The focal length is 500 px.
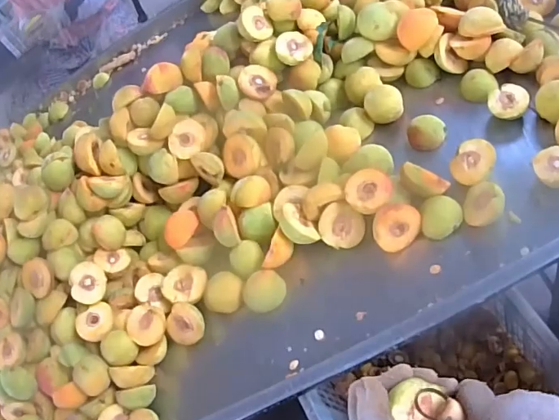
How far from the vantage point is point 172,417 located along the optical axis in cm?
71.1

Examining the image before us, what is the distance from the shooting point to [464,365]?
817mm

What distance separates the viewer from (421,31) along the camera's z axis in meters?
0.76

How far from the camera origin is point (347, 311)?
64.4cm

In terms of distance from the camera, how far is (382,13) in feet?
2.54

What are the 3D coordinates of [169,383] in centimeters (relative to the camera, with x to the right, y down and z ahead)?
(-17.7, 26.2, 73.6)

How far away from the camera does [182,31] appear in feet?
4.44

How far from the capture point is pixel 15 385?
26.71 inches

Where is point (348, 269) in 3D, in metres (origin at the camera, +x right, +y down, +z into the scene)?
(0.096, 0.083, 0.690)

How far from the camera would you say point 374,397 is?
37.7 cm

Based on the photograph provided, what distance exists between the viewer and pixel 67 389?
2.224ft

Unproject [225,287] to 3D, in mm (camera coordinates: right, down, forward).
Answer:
(-82, 113, 738)
